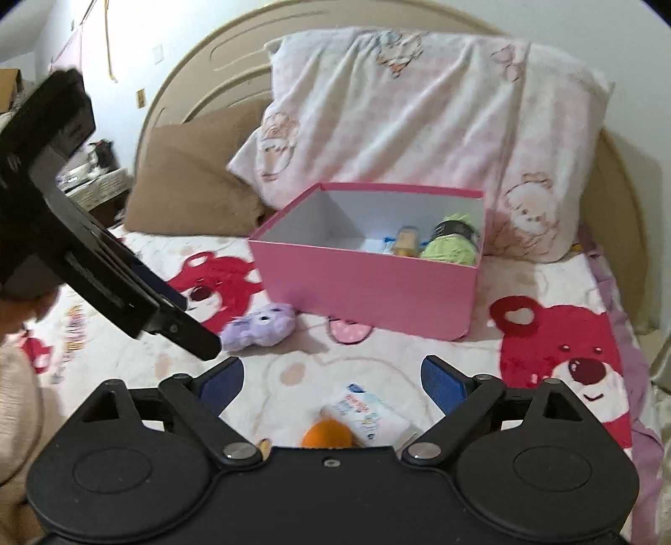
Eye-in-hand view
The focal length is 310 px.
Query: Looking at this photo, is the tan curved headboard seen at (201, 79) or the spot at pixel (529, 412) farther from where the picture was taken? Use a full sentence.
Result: Of the two, the tan curved headboard seen at (201, 79) and the spot at pixel (529, 412), the farther is the tan curved headboard seen at (201, 79).
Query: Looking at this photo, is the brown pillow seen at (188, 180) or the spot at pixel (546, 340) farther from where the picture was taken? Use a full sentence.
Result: Of the two, the brown pillow seen at (188, 180) and the spot at pixel (546, 340), the farther is the brown pillow seen at (188, 180).
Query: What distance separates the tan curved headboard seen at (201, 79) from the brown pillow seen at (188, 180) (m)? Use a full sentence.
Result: A straight line from the tan curved headboard seen at (201, 79) to the brown pillow seen at (188, 180) would be 0.366 m long.
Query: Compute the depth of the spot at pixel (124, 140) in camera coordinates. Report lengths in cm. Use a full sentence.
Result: The distance between the lens and the spot at pixel (124, 140) is 119.0 cm.
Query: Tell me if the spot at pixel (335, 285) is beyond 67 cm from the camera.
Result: nope
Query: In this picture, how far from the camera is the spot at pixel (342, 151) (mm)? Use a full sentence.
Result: Seen from the camera, the spot at pixel (342, 151) lies at a depth of 528 mm.
